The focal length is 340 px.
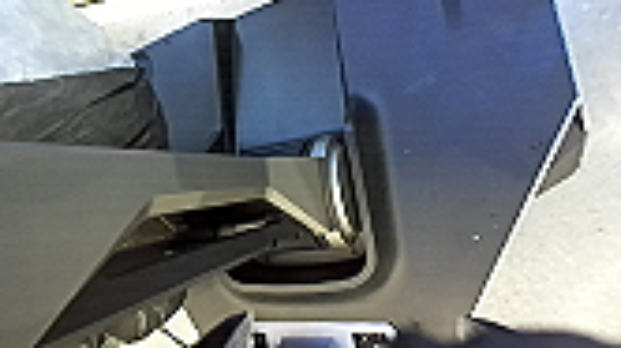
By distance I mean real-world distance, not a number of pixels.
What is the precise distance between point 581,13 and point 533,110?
0.341 meters

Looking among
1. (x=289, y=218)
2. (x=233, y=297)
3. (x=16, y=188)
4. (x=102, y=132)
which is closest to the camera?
(x=16, y=188)

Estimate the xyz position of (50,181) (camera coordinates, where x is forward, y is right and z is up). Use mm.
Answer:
(131, -101, -3)

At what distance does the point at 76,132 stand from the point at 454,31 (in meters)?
0.377

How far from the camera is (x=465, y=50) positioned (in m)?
0.374

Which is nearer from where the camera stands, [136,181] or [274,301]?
[136,181]

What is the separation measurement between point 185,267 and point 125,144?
0.123 m

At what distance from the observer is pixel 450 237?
368 mm

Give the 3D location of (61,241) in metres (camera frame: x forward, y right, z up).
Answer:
(0.131, -0.096, -0.026)

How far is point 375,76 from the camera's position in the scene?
40.4 cm

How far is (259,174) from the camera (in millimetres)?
265

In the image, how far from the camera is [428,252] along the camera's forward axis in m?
0.375

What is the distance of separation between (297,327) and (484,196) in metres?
0.269

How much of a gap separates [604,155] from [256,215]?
581 mm

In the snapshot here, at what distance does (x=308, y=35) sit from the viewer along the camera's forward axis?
473 millimetres

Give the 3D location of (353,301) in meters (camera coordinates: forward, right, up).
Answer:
(0.401, 0.051, -0.151)

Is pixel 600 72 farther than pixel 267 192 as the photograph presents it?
Yes

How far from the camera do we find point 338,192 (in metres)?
0.351

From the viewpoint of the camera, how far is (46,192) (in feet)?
0.424

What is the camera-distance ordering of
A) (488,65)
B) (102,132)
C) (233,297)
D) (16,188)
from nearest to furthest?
1. (16,188)
2. (102,132)
3. (488,65)
4. (233,297)

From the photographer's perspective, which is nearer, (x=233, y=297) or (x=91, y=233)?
(x=91, y=233)

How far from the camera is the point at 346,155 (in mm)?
383

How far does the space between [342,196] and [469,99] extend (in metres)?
0.176
